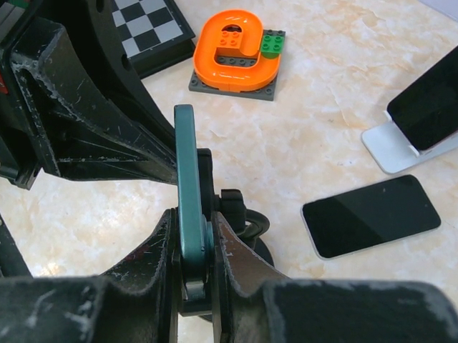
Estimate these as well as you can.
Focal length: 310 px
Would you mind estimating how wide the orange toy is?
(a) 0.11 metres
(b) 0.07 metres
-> (a) 0.11 metres
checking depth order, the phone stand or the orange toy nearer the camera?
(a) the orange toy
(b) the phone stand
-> (b) the phone stand
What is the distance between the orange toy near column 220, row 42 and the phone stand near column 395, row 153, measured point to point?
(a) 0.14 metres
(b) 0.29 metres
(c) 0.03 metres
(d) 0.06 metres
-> (b) 0.29 metres
